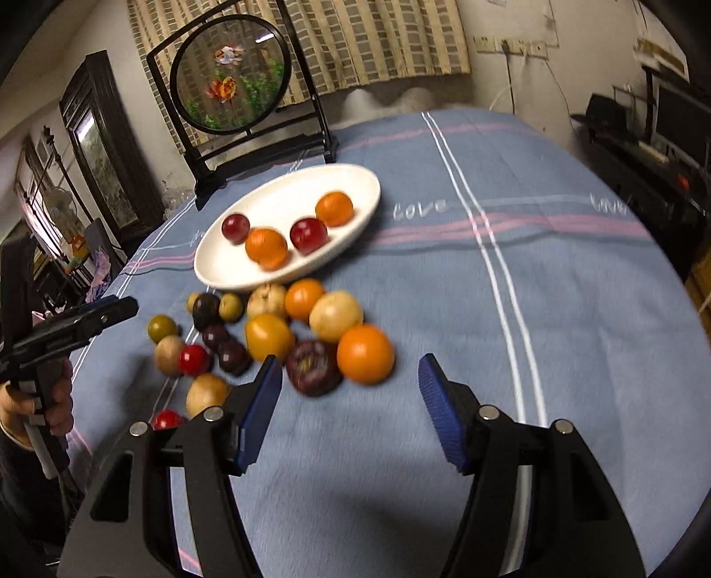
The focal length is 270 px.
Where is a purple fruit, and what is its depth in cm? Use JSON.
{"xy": [313, 367], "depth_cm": 17.9}
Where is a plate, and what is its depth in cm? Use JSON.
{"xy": [213, 267], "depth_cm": 32.2}
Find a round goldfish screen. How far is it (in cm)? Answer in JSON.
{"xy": [231, 74], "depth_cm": 40.6}
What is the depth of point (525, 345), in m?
0.16
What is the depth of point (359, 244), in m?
0.28
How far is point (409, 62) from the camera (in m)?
0.70
